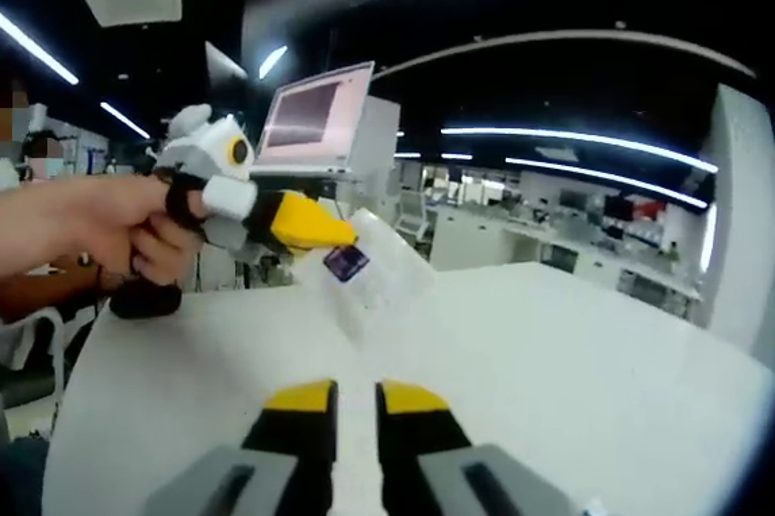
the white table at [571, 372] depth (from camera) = 24.6 centimetres
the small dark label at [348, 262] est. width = 2.0 centimetres
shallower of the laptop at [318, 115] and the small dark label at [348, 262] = the small dark label
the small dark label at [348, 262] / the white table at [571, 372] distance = 30.8 centimetres
